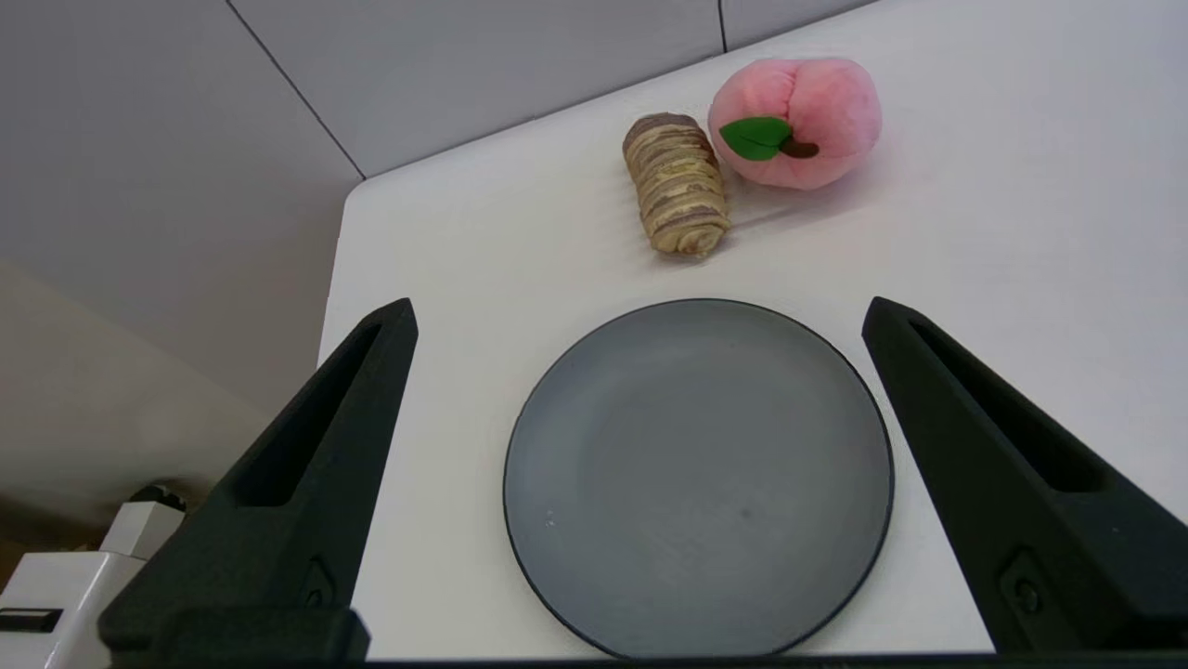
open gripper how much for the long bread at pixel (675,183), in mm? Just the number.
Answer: 66
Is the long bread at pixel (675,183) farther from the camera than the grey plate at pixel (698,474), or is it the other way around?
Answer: long bread
